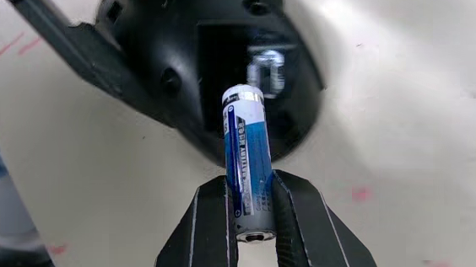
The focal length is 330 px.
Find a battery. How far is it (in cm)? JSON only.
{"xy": [246, 157], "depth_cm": 9.6}
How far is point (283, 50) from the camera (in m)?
0.11
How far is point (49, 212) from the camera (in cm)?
15.6
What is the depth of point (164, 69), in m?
0.12
